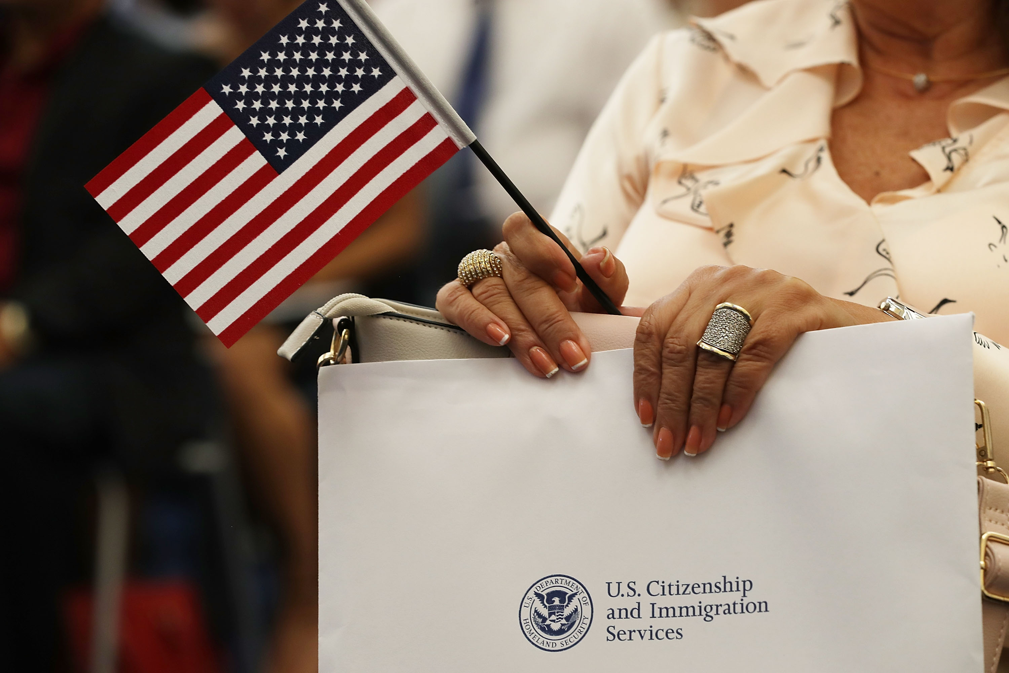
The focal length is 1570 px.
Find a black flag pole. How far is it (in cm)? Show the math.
Location: (542, 225)
Edge pixels: (471, 142), (617, 314)
Apparent size = sqrt((617 - 471)**2 + (314 - 142)**2) = 226 px
Physical size ~ 11.0 cm
Depth = focal length * physical size / apparent size = 1570 * 11.0 / 226 = 76.4 cm
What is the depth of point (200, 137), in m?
0.776
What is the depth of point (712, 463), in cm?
71.8
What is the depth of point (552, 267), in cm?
76.6
